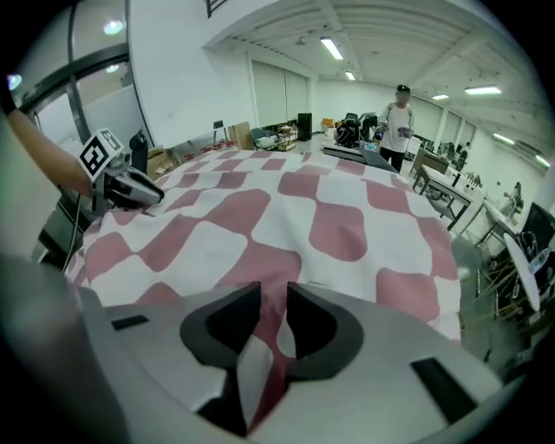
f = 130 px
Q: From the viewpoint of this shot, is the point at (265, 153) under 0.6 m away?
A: yes
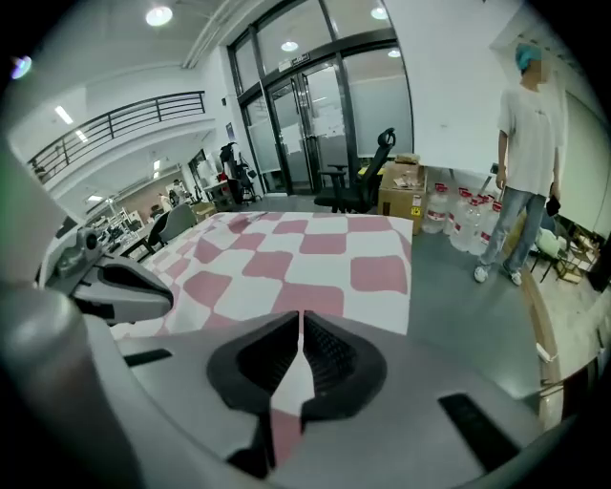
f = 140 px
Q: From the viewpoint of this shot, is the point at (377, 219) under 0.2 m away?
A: no
